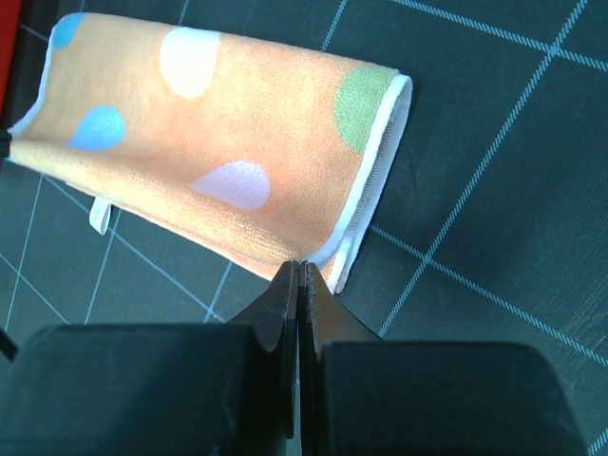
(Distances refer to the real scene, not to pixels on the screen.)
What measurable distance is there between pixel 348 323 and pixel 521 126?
13.7 centimetres

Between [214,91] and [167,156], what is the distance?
4.6cm

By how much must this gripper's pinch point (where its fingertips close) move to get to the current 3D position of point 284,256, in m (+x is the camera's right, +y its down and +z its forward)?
(-0.006, -0.006, 0.011)

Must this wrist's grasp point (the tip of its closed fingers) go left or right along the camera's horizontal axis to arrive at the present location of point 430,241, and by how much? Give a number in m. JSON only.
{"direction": "right", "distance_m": 0.067}

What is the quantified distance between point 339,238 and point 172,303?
16.1 cm

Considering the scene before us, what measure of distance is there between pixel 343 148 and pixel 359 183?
20 mm

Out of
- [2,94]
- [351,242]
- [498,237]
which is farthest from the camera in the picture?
[2,94]

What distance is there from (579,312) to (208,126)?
20.7cm

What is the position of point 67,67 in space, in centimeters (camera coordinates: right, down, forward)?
(-16.5, -11.1, 25.5)

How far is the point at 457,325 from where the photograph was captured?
0.187 m

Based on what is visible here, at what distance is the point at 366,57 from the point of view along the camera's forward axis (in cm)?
19.6

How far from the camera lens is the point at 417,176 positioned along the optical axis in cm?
18.9

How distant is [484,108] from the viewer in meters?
0.174

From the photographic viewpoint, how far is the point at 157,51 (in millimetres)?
225

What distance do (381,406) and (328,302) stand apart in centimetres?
7.1

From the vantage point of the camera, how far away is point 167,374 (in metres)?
0.032

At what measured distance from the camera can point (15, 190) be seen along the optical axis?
1.156 feet

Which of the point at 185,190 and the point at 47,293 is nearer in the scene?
the point at 185,190

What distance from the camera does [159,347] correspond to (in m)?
0.033

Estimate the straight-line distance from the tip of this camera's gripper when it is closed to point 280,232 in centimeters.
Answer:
2.9

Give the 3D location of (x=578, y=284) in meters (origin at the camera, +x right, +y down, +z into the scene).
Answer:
(0.121, 0.025, 0.163)

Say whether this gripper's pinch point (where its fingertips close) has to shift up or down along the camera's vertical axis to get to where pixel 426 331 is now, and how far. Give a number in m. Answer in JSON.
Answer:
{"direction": "down", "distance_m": 0.036}

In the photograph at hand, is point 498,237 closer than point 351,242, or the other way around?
point 498,237

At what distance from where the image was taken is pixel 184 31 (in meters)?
0.219

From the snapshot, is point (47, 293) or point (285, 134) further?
point (47, 293)

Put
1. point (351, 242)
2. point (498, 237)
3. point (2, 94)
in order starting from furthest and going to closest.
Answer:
point (2, 94)
point (351, 242)
point (498, 237)

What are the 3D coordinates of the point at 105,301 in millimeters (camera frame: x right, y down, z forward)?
(-166, 61, 307)
